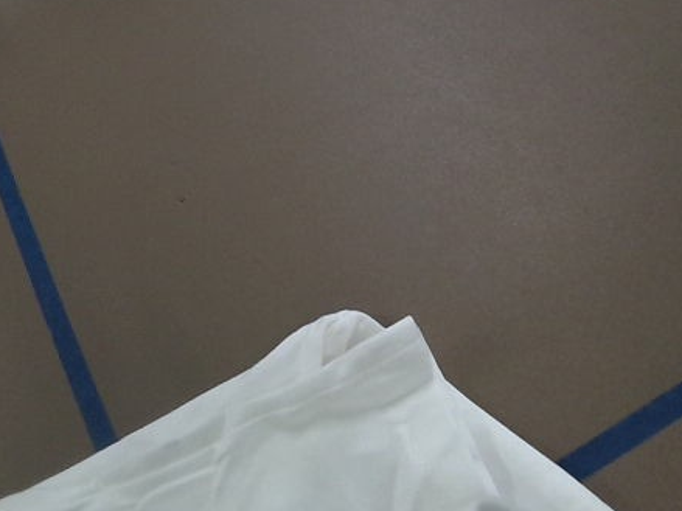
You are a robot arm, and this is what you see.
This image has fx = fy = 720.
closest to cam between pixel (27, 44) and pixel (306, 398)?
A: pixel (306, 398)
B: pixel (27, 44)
A
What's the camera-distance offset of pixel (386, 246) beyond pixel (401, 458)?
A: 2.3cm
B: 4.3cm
B
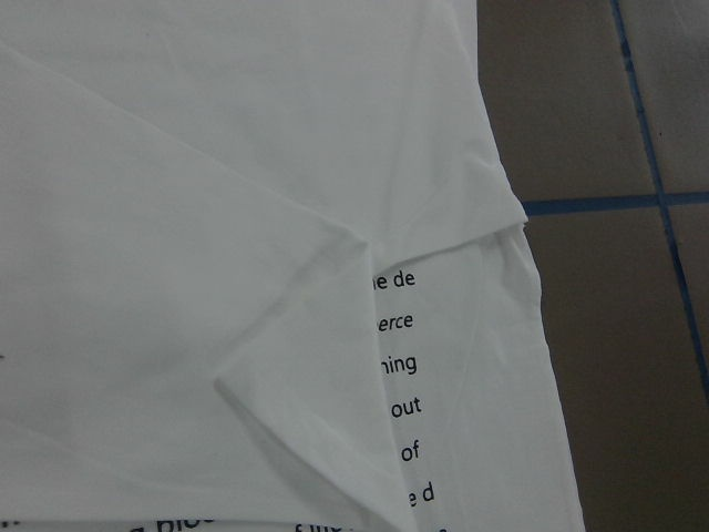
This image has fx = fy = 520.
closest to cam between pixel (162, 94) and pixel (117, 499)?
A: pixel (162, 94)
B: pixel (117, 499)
B
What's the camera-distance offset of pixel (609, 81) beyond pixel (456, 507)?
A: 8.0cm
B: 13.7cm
B
